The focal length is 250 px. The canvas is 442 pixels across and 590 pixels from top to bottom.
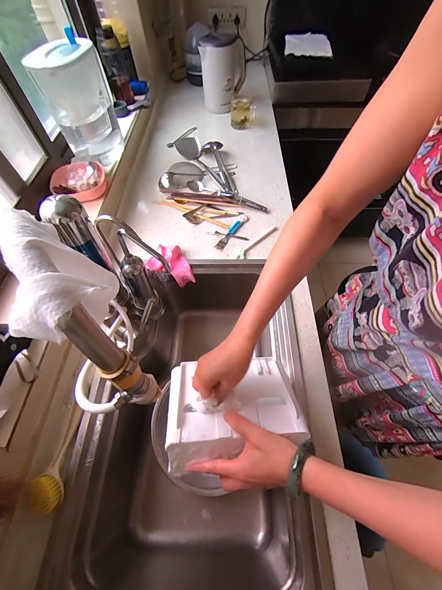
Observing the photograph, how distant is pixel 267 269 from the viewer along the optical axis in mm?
362

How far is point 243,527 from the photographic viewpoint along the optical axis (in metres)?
0.563

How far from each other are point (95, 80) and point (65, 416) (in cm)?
85.8

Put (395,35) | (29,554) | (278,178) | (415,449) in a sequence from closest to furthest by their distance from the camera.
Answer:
(29,554)
(415,449)
(278,178)
(395,35)

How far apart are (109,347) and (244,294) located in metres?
0.564

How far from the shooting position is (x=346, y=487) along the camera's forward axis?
0.899 feet

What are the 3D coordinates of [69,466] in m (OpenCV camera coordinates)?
(-0.275, 0.311, 0.446)

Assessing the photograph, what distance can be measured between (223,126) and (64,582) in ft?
4.498

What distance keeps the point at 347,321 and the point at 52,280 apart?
49.9 cm

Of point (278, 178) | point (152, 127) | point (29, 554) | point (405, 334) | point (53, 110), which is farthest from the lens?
point (152, 127)

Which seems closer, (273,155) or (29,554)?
(29,554)

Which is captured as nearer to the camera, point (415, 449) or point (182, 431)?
point (182, 431)

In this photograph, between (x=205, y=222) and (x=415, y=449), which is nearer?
(x=415, y=449)

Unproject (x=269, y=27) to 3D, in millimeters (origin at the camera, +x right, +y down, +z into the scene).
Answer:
(253, -1388, 1272)

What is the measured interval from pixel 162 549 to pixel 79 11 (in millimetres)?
1488

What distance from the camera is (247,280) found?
2.286ft

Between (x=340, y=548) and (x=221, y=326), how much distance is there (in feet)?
1.845

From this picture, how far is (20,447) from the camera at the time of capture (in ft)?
1.338

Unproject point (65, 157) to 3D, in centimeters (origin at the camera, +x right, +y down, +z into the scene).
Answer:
(-48.3, -42.8, 76.3)

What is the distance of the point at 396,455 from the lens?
517mm

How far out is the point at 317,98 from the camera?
1.110 meters

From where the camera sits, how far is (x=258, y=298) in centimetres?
34.9

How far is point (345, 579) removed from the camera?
0.363 meters
